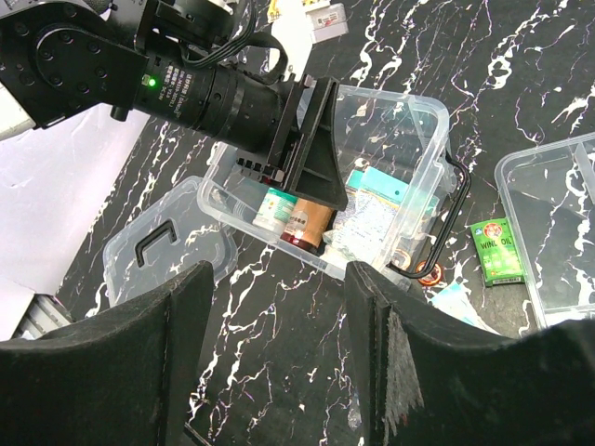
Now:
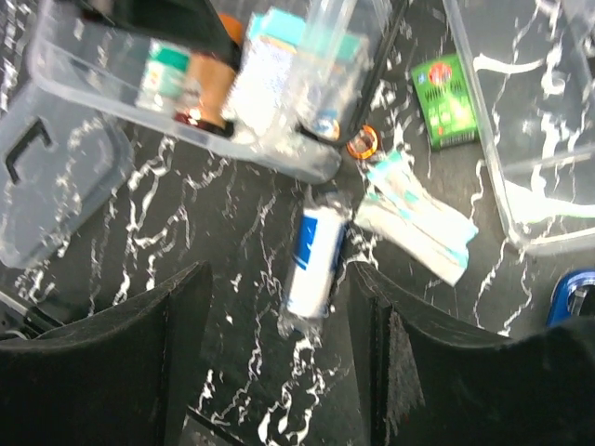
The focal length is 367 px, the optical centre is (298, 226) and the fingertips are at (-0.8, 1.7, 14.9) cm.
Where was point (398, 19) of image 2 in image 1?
[466, 187]
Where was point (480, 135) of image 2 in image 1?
[525, 279]
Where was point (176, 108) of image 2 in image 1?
[285, 229]
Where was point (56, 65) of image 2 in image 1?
[211, 194]
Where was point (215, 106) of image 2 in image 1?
[314, 231]
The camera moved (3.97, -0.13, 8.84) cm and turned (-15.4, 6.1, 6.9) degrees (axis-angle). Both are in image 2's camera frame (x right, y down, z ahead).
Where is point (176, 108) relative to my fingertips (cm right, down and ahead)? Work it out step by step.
Same point in image 1: (285, 229)
Lens distortion: small
Without the rotation = (285, 229) rotated by (15.4, -6.1, -6.9) degrees = (239, 132)
Shift in x = 239 − 176 = 63 px
Pixels from centre = 239 − 298 = -59 px
Depth = (focal length × move right − pixels from centre × move ahead) ÷ shift = (367 × 3.97 − (-59) × 8.84) ÷ 63 = (1456.99 − (-521.56)) ÷ 63 = 1978.55 ÷ 63 = 31.4 cm
Right of the camera = (x − centre x) × depth ÷ focal length = (176 − 298) × 31.4 ÷ 367 = -10.4 cm
Down from the camera = (y − centre y) × depth ÷ focal length = (108 − 226) × 31.4 ÷ 367 = -10.1 cm
From the fingertips = (right, down, depth) − fingertips = (-10.4, -10.1, 31.4) − (-0.8, 1.7, 14.9) = (-9.6, -11.8, 16.5) cm
Between the fingers? no
